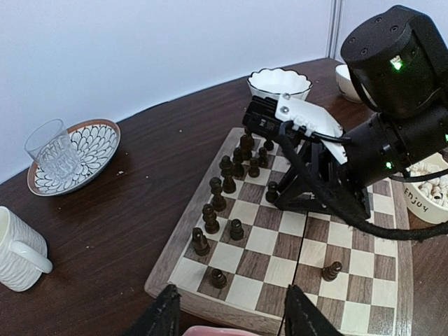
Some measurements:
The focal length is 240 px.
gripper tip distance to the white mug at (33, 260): 266 mm
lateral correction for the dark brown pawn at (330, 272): right
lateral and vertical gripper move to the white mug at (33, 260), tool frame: left 239 mm; down 90 mm
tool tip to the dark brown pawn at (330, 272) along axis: 84 mm
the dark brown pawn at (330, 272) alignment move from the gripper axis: right 96 mm; down 84 mm
